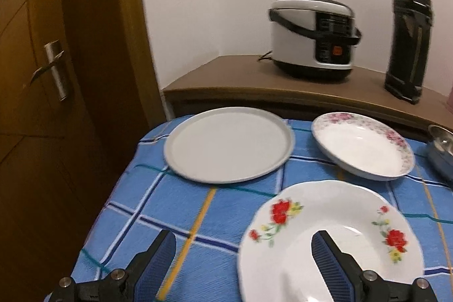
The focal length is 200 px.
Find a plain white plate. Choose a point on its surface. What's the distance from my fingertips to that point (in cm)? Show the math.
Where the fingertips would meet: pixel (241, 230), depth ≈ 13.1 cm
Plain white plate: pixel (223, 146), depth ≈ 31.2 cm
Ahead = object depth − fingertip depth = 31.2 − 13.1 = 18.1 cm
Right of the fingertips ≈ -3.0 cm
Down from the fingertips ≈ -8.3 cm
Total distance = √(ahead² + right² + down²) = √(18.1² + (-3.0)² + (-8.3)²) = 20.1 cm
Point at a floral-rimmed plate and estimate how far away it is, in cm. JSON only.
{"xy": [287, 298], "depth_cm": 14.2}
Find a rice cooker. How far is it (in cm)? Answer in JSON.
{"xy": [315, 33], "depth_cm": 31.7}
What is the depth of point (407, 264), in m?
0.134
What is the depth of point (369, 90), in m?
0.389
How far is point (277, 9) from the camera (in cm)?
32.9
